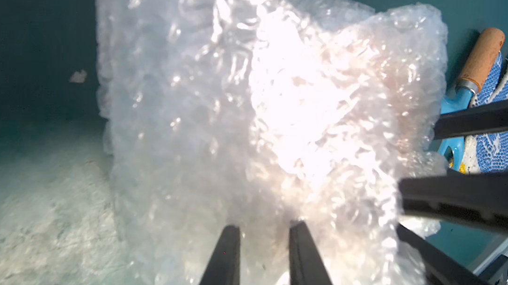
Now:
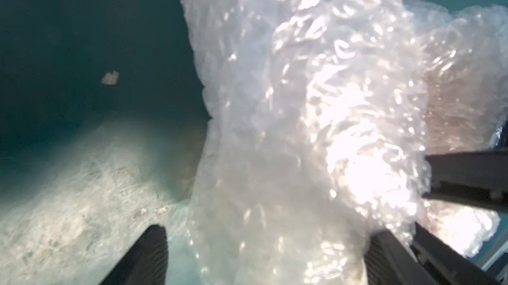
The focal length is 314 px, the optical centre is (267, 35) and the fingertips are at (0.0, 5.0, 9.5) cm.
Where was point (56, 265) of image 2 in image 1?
[28, 251]
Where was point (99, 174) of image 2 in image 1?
[69, 167]
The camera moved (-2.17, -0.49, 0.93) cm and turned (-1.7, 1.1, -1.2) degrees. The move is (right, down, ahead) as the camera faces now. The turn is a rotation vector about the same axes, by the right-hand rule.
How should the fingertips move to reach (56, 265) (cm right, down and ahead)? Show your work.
Same point in image 1: (28, 251)
Lens distortion: small
Without the rotation = (28, 251) rotated by (1.7, -1.1, 1.2) degrees = (19, 236)
Shift in x = 19 - 56 = -37 px
Pixels from centre = 19 - 267 = -248 px
Depth = (focal length * move right - pixels from centre * move ahead) / shift = (314 * (-2.17) - (-248) * 0.93) / (-37) = (-681.38 - (-230.64)) / (-37) = -450.74 / (-37) = 12.2 cm
Right of the camera ≈ -8.2 cm
Down from the camera ≈ 8.4 cm
From the fingertips = (right, down, depth) - fingertips = (-8.2, 8.4, 12.2) - (0.0, 5.0, 9.5) = (-8.2, 3.4, 2.7) cm
Between the fingers? no
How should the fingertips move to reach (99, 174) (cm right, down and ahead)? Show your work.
Same point in image 1: (69, 167)
Lens distortion: small
Without the rotation = (69, 167) rotated by (1.7, -1.1, 1.2) degrees = (60, 154)
Shift in x = 60 - 99 = -39 px
Pixels from centre = 60 - 267 = -207 px
Depth = (focal length * move right - pixels from centre * move ahead) / shift = (314 * (-2.17) - (-207) * 0.93) / (-39) = (-681.38 - (-192.51)) / (-39) = -488.87 / (-39) = 12.5 cm
Right of the camera ≈ -6.7 cm
Down from the camera ≈ 5.2 cm
From the fingertips = (right, down, depth) - fingertips = (-6.7, 5.2, 12.5) - (0.0, 5.0, 9.5) = (-6.7, 0.2, 3.0) cm
Between the fingers? no
